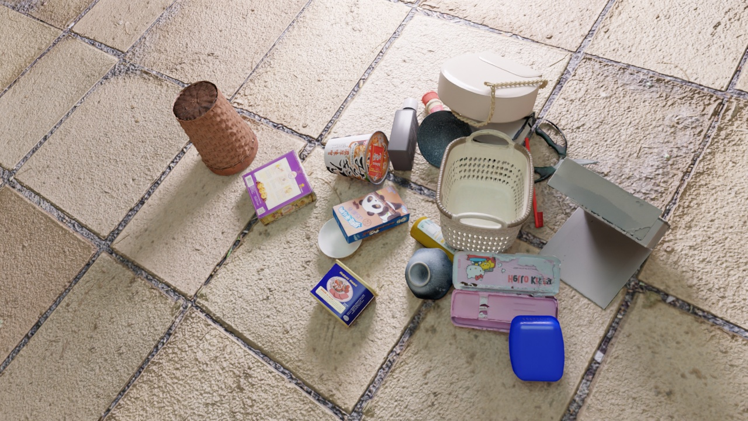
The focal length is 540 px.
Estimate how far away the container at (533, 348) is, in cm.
96.2
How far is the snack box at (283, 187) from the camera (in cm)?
130.1
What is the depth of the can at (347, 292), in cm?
112.3
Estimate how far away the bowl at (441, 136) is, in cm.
123.3
